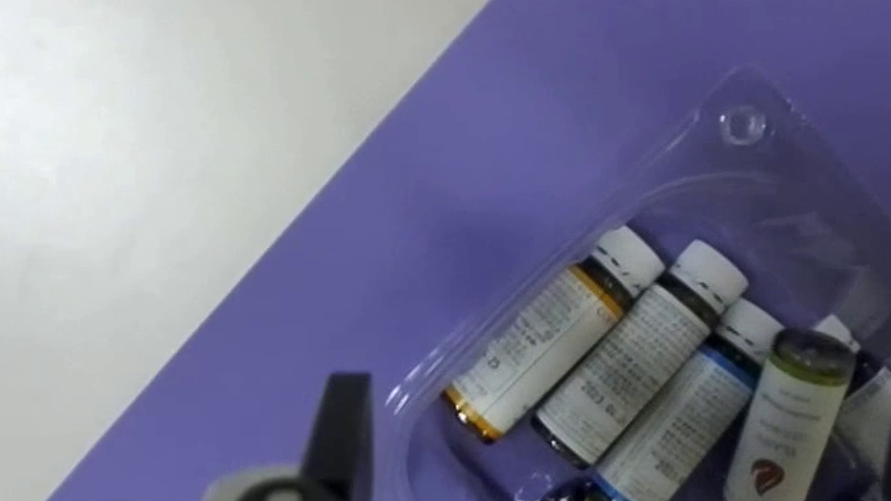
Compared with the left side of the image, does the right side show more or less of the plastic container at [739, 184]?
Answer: more
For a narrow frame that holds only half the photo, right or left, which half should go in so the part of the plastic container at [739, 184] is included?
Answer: right
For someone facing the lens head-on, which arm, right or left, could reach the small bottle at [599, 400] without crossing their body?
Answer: left
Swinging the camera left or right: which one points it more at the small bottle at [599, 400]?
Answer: right
